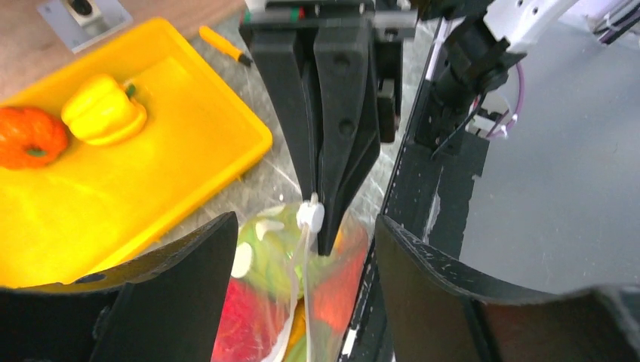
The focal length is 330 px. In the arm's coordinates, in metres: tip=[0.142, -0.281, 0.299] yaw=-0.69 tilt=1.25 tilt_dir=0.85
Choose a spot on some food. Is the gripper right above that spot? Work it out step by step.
Food: at (34, 141)
Going straight down, the gripper lands at: (302, 232)
Offset right in the picture ≈ -0.303 m
Offset up in the picture ≈ 0.135 m
Picture right, in the arm's axes = (cos(yaw), sin(yaw)) = (cos(-0.69), sin(-0.69)) = (0.771, -0.637)
Picture up, in the arm's axes = (-sin(yaw), cos(yaw)) = (0.637, 0.771)
Move = offset right × picture right + offset up × picture up = -0.303 × (0.771, -0.637) + 0.135 × (0.637, 0.771) = (-0.148, 0.297) m
Target = tip + move = (0.142, -0.281) + (-0.148, 0.297) = (-0.006, 0.016) m
Distance to move = √((-0.148)² + 0.297²) = 0.332 m
Lined up (within 0.02 m)? 0.332 ≥ 0.02, so no
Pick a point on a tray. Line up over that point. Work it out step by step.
Tray: at (92, 207)
Going straight down, the gripper lands at: (302, 232)
Offset right in the picture ≈ -0.257 m
Offset up in the picture ≈ 0.077 m
Picture right, in the arm's axes = (cos(yaw), sin(yaw)) = (cos(-0.69), sin(-0.69)) = (0.771, -0.637)
Picture up, in the arm's axes = (-sin(yaw), cos(yaw)) = (0.637, 0.771)
Move = offset right × picture right + offset up × picture up = -0.257 × (0.771, -0.637) + 0.077 × (0.637, 0.771) = (-0.149, 0.223) m
Target = tip + move = (0.142, -0.281) + (-0.149, 0.223) = (-0.007, -0.058) m
Distance to move = √((-0.149)² + 0.223²) = 0.268 m
Lined up to begin with (within 0.02 m)? 0.268 ≥ 0.02, so no
